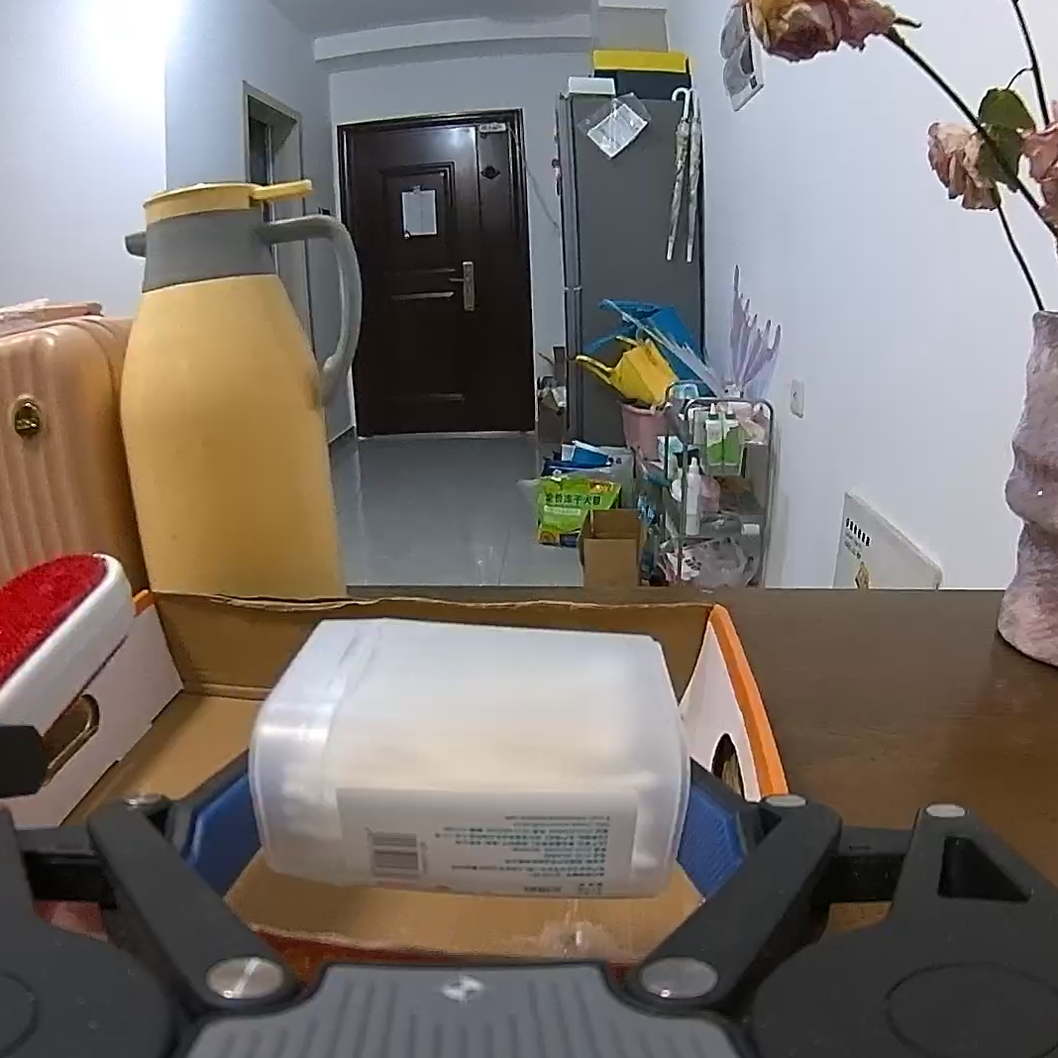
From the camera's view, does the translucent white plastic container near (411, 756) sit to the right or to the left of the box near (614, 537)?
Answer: Left.
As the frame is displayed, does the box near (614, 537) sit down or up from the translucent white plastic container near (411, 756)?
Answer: Up.
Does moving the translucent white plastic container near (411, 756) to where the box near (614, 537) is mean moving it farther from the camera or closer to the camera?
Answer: Farther.
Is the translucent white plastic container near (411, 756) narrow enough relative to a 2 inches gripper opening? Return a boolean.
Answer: False
